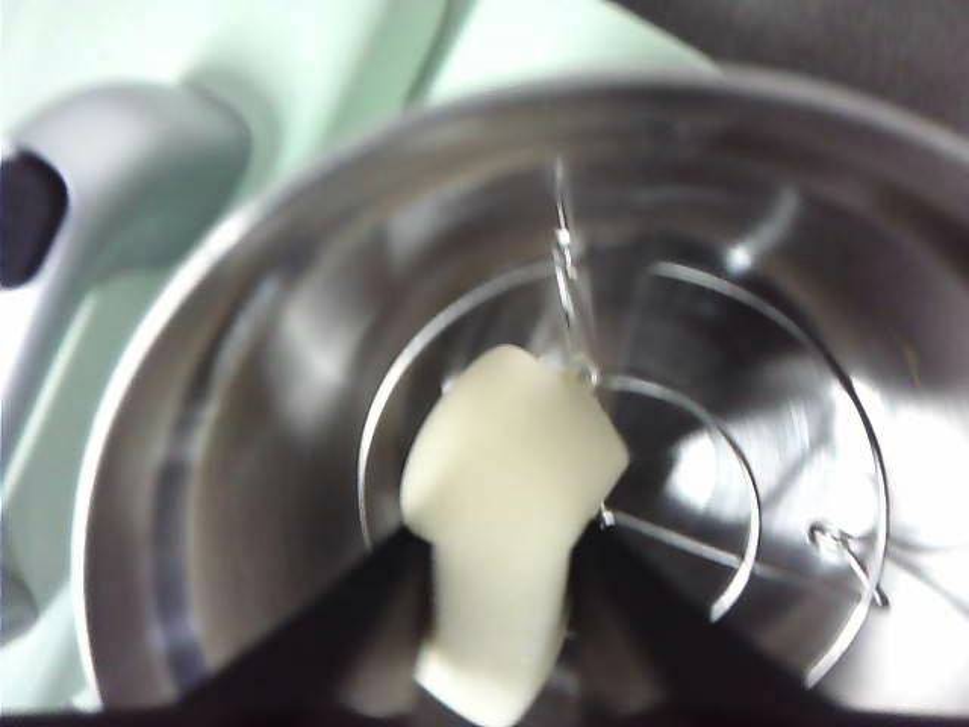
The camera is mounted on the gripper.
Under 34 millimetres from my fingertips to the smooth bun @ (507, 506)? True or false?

true

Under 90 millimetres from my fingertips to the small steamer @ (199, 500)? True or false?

true

